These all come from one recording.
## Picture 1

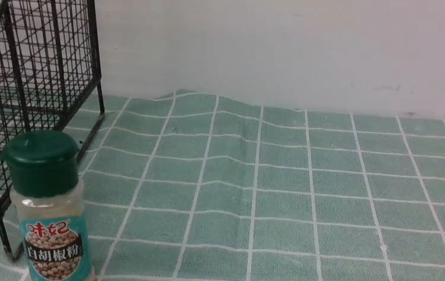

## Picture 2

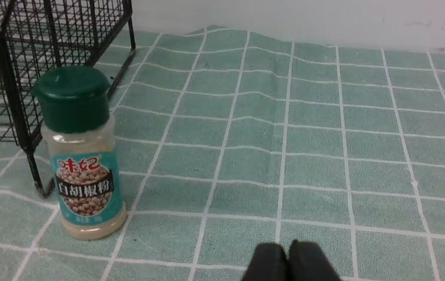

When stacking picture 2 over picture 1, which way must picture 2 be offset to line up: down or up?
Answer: Down.
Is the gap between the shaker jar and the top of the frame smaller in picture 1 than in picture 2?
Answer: No.
